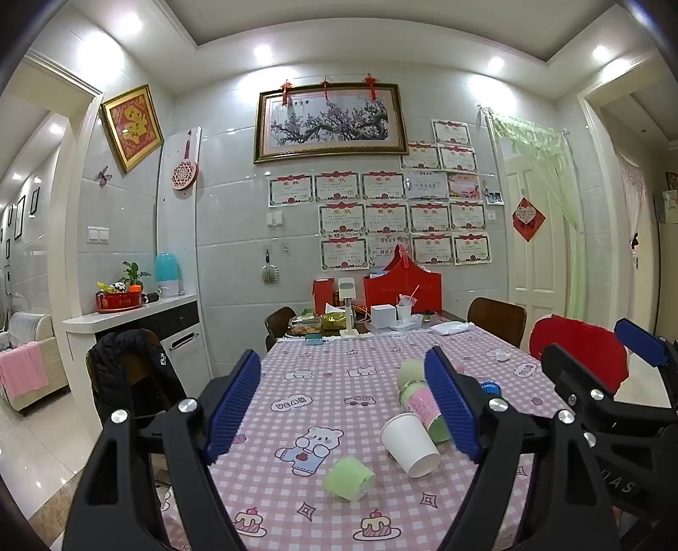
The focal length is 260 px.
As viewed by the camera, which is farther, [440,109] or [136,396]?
[440,109]

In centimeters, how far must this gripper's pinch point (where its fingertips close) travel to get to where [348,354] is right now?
73.2

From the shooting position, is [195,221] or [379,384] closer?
[379,384]

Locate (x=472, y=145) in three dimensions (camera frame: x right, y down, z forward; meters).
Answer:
(0.908, -0.960, 1.470)

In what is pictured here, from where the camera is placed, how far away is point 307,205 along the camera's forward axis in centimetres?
150.9

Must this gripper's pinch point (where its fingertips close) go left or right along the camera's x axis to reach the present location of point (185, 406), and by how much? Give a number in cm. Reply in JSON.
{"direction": "left", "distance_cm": 5.2}

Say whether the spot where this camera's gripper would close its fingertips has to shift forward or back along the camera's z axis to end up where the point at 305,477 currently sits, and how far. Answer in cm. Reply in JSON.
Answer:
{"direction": "forward", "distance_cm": 17.5}

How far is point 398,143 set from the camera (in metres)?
1.46

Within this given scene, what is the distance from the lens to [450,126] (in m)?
1.46

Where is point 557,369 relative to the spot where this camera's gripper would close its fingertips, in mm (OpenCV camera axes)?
(109, 9, -38)

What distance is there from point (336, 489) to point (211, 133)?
2.02 m

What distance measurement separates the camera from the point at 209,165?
4.870 feet

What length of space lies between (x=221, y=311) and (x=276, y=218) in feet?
2.27

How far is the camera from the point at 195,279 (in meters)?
1.52

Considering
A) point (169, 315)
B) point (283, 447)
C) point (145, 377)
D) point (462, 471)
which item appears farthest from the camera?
point (169, 315)

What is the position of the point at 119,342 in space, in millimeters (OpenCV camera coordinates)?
(-861, 230, 723)

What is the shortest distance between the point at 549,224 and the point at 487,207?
3.205 ft

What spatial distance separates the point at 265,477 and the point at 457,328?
87.3 centimetres

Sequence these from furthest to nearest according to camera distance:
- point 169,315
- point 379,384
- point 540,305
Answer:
point 540,305 → point 169,315 → point 379,384

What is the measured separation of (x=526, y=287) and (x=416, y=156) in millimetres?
1704

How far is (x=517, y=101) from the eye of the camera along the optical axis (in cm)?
142.9

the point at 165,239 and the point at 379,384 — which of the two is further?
the point at 165,239

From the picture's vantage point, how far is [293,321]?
111.7 centimetres

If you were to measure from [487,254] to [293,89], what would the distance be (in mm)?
1744

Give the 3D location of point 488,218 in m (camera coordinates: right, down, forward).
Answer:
(0.978, -0.430, 1.511)

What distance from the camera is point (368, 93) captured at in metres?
1.43

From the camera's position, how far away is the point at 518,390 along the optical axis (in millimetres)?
461
